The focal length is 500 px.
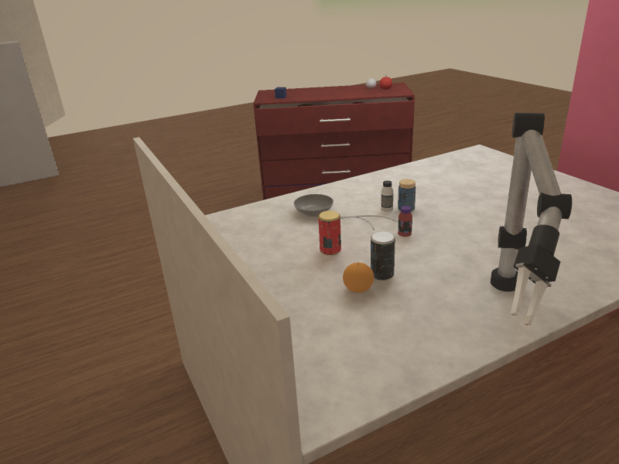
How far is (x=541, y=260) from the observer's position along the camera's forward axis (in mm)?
1035

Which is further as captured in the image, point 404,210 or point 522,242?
point 404,210

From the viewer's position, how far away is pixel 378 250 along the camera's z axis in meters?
1.345

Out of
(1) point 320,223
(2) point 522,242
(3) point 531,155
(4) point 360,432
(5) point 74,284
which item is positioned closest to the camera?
(4) point 360,432

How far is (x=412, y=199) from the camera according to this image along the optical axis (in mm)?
1729

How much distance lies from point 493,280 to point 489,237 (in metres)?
0.284

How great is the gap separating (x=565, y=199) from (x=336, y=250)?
65.0 cm

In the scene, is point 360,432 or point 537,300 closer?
point 360,432

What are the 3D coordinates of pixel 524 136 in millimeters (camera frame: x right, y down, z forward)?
(493, -219, 1151)

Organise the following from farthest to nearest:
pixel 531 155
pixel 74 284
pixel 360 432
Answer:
pixel 74 284
pixel 531 155
pixel 360 432

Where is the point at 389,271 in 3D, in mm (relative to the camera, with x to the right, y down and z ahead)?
(219, 107, 1375)

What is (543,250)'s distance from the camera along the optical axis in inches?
41.10

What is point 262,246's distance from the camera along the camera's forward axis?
1597 mm

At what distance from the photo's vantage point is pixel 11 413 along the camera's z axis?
6.112 feet

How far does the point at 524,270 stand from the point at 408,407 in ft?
1.208

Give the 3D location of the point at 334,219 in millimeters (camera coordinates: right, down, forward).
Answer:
(73, -37, 1470)

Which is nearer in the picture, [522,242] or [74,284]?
[522,242]

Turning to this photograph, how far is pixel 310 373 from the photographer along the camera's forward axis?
3.564ft

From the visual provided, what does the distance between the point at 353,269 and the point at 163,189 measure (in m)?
0.545

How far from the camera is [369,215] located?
1742 mm

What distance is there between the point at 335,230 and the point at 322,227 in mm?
39

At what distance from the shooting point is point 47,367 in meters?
2.073

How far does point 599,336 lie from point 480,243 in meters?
0.935
